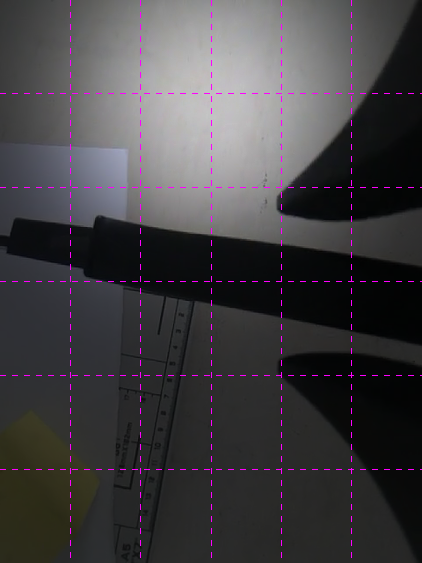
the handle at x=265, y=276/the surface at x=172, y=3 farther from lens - The surface at x=172, y=3.
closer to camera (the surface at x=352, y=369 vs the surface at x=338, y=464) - The surface at x=352, y=369.
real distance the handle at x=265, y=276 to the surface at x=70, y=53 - 0.278 m.
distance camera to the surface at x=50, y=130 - 0.302 m.
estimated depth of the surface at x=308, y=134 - 0.301 m.
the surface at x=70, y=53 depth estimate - 0.301 m.
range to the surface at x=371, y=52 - 0.301 m.
